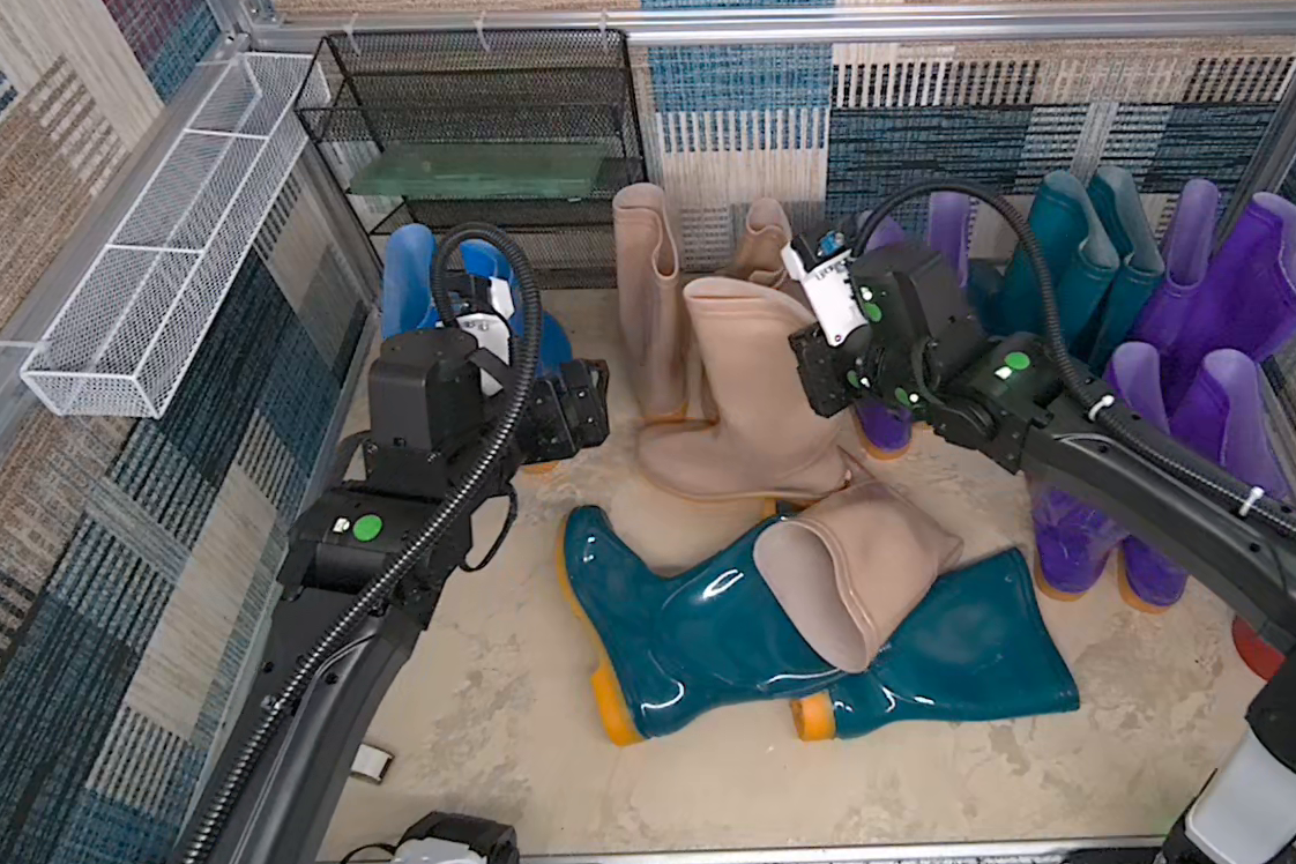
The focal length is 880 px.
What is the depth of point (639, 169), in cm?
109.0
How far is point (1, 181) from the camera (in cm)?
65.8
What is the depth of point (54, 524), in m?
0.705
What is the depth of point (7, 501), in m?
0.658
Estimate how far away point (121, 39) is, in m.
0.787
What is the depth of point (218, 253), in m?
0.732
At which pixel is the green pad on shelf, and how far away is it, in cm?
(395, 170), 99.7 cm
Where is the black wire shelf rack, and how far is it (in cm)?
(538, 141), 111.2 cm
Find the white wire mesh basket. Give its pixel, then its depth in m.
(120, 339), 0.719 m
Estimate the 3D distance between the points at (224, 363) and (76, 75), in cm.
30.6
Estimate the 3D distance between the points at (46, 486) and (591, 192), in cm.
54.5
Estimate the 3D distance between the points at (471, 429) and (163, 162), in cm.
49.1
